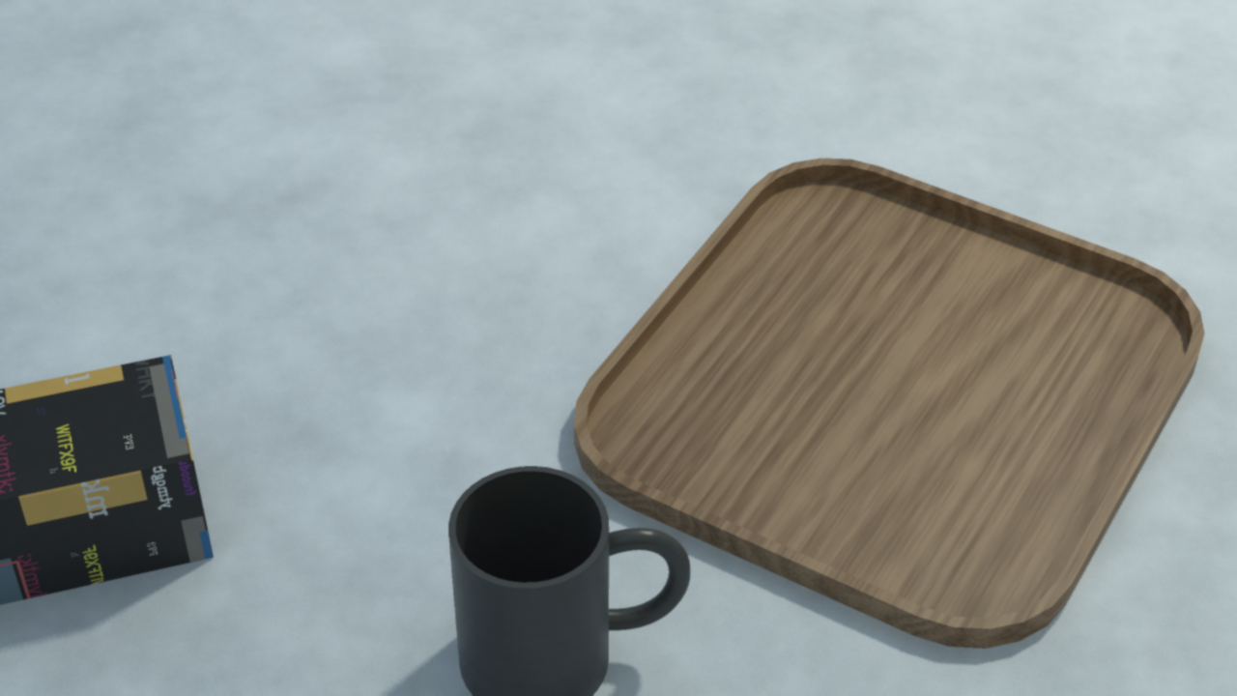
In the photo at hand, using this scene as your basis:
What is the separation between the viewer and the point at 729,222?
3.716 ft

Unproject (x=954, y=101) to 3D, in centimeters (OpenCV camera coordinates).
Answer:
(20.2, -14.8, 123.5)

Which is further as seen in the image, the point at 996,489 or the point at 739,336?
the point at 739,336

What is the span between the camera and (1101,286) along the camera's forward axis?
1.114 meters

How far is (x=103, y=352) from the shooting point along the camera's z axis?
1.079 m

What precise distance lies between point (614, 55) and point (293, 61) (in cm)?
19.7

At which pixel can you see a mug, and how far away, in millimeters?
[552,615], 864 millimeters

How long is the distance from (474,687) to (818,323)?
0.968 ft

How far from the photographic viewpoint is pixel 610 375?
1.053 meters

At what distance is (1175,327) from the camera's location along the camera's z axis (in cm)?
109.1

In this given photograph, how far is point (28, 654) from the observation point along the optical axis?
0.938 meters

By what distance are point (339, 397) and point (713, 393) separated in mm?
192

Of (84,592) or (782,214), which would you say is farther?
(782,214)

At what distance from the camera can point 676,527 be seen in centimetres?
99.3

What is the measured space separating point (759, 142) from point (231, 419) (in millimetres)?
358

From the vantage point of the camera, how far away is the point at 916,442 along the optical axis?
3.383ft

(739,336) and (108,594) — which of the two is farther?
(739,336)

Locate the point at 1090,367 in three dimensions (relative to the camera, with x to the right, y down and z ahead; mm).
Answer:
(246, 10, 1069)
